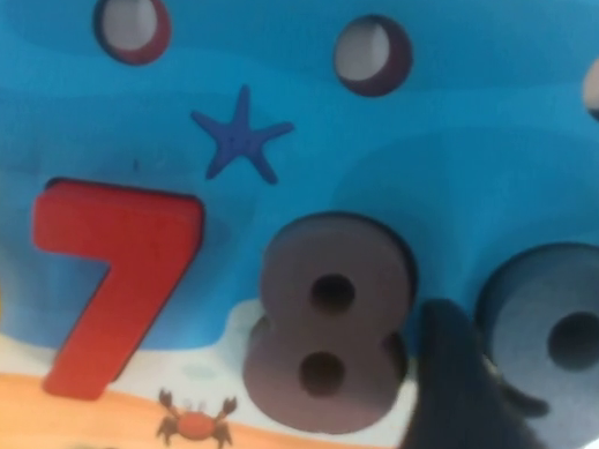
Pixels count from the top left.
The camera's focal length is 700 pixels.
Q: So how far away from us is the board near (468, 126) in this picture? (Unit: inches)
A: ~4 inches
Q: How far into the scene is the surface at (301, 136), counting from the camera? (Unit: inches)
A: ~4 inches
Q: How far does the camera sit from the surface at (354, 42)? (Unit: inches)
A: ~4 inches
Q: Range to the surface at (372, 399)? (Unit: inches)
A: ~5 inches
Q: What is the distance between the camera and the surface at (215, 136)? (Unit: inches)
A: ~5 inches
